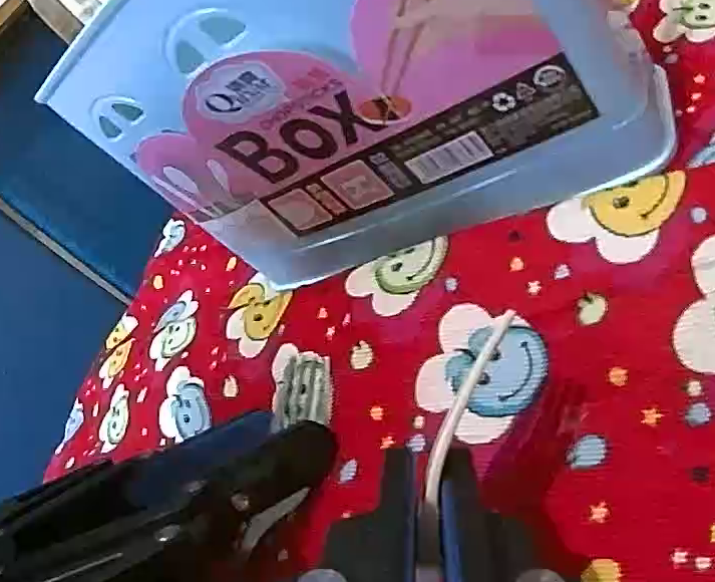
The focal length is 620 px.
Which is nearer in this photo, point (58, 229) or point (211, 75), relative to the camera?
point (211, 75)

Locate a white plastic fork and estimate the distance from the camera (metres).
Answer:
[304, 396], 0.202 metres

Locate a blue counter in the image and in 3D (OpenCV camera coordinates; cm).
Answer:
(18, 267), at (-36.4, -2.7, 58.8)

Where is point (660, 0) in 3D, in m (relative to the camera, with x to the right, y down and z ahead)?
(0.123, -0.123, 0.214)

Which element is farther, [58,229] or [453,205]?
[58,229]

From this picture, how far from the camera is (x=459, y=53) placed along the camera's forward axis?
0.154 meters

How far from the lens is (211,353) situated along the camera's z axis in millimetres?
262

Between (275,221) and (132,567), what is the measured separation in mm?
146

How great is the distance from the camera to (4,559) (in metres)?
0.136

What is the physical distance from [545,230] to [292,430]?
9.4 cm

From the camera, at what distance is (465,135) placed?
17.7 cm

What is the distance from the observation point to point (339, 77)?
16.7 cm

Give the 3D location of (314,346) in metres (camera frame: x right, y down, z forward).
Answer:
(-0.015, 0.019, 0.209)

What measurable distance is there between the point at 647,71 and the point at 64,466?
35.2 cm

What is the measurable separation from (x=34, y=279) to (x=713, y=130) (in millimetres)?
634

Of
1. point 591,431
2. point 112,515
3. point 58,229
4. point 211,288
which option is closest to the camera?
point 591,431

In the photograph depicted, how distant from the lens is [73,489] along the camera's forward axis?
0.185 meters

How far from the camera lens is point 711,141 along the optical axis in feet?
0.533

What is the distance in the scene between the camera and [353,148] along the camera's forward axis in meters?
0.190
